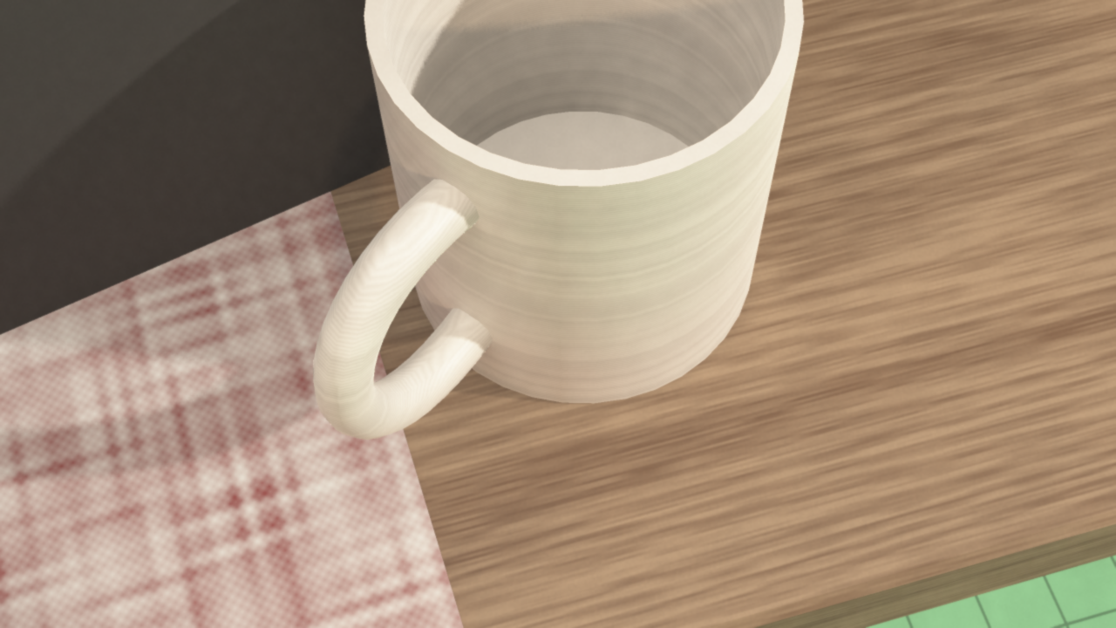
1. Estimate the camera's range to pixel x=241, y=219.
30.7 centimetres.
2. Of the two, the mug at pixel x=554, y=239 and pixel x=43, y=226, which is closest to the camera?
The mug at pixel x=554, y=239.
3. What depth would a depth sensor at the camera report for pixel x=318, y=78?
28.3 centimetres.
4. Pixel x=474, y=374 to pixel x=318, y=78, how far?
6.7 centimetres.
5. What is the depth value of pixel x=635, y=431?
28.7 centimetres.
